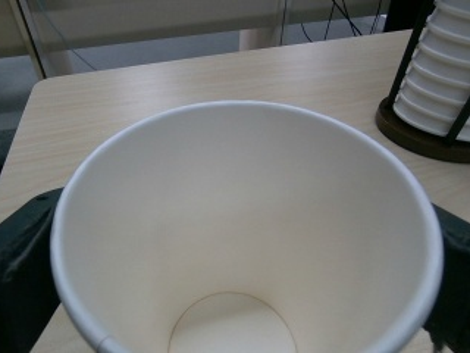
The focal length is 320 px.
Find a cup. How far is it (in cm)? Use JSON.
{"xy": [246, 237], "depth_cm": 12.6}
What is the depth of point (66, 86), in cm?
39.2
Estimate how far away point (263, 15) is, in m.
1.571
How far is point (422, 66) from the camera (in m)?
0.250
